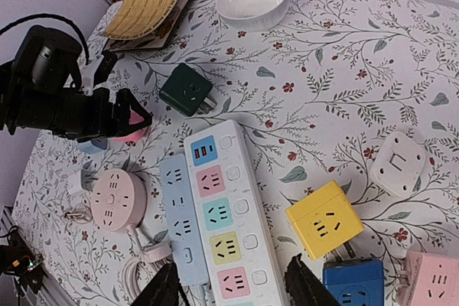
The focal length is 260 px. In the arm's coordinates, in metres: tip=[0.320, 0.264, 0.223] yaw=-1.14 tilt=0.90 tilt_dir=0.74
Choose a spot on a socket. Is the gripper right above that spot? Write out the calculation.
Socket: at (233, 281)
Where the gripper would land: (299, 251)
Error right in the image ≈ -0.071 m
Error up in the image ≈ -0.031 m
Image right, in the arm's axes = (cos(yaw), sin(yaw)) = (cos(-1.14), sin(-1.14)) = (0.418, -0.909)
Image up, in the arm's axes = (-sin(yaw), cos(yaw)) = (0.909, 0.418)
Move = error right × image right + error up × image up = -0.071 × (0.418, -0.909) + (-0.031) × (0.909, 0.418) = (-0.058, 0.052) m
New position = tip + move = (0.320, 0.264) + (-0.058, 0.052) = (0.262, 0.316) m
Length of the move = √((-0.058)² + 0.052²) = 0.078 m
Lined up (within 0.02 m)? 0.078 ≥ 0.02, so no
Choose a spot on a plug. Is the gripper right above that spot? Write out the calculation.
Plug: at (186, 90)
Where the gripper would land: (299, 251)
Error right in the image ≈ -0.121 m
Error up in the image ≈ 0.209 m
Image right, in the arm's axes = (cos(yaw), sin(yaw)) = (cos(-1.14), sin(-1.14)) = (0.418, -0.909)
Image up, in the arm's axes = (-sin(yaw), cos(yaw)) = (0.909, 0.418)
Move = error right × image right + error up × image up = -0.121 × (0.418, -0.909) + 0.209 × (0.909, 0.418) = (0.139, 0.197) m
New position = tip + move = (0.320, 0.264) + (0.139, 0.197) = (0.459, 0.461) m
Length of the move = √(0.139² + 0.197²) = 0.241 m
Lined up (within 0.02 m)? 0.241 ≥ 0.02, so no
